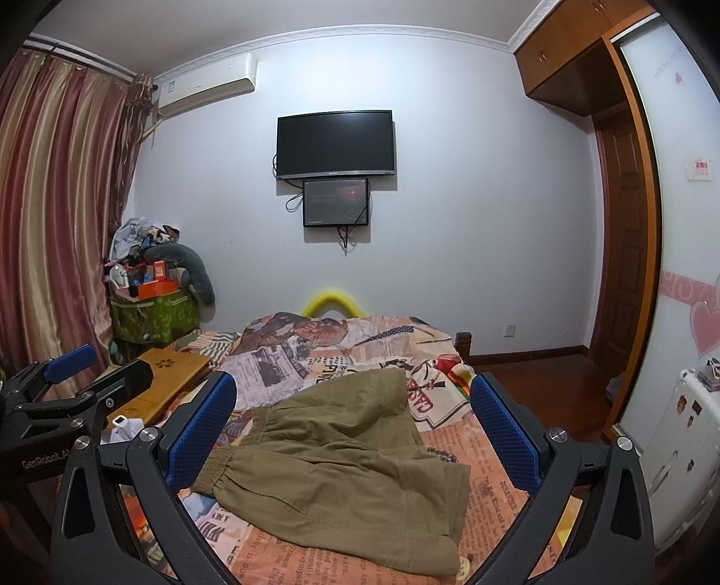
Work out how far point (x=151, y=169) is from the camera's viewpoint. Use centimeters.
164.3 cm

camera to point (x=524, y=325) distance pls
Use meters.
1.770 m

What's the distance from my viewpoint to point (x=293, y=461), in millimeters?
349 mm

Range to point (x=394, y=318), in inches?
39.3 in

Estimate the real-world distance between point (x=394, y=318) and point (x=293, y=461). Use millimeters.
710 mm

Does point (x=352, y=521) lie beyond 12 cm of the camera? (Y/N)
Y

